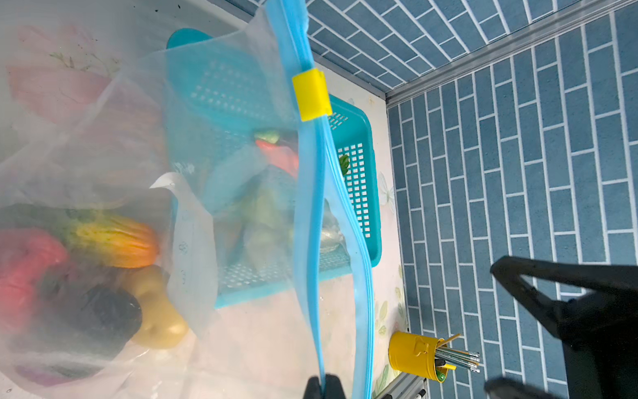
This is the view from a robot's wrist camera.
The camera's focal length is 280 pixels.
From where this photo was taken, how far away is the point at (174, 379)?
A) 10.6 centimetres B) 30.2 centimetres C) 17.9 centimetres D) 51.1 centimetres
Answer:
B)
